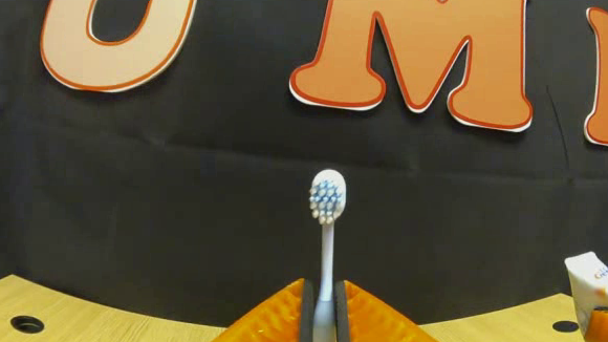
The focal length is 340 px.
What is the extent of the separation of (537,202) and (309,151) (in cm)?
40.4

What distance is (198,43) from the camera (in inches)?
15.77

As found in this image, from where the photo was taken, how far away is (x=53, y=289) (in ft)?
1.45

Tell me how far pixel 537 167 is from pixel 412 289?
1.010 ft

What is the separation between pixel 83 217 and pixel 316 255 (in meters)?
0.35

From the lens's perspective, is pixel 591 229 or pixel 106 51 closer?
pixel 106 51

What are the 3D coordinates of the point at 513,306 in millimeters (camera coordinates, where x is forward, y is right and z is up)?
(549, 425, -338)

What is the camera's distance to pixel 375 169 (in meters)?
0.45

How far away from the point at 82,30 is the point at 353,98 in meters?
0.42

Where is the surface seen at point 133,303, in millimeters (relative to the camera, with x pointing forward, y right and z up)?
(459, -275, -253)

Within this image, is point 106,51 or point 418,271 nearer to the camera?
point 106,51

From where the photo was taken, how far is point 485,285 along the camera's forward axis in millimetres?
516

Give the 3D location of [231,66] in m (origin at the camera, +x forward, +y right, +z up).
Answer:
(0.410, -0.096, 0.152)

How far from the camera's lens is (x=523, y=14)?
1.351 feet

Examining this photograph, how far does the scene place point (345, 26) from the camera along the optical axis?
405mm

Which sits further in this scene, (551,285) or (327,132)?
(551,285)

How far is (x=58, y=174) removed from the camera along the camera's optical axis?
0.41 metres

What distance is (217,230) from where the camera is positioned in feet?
1.47

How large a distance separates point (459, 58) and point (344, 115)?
0.20m

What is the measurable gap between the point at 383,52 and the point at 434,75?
81 mm

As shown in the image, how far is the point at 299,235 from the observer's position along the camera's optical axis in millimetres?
461
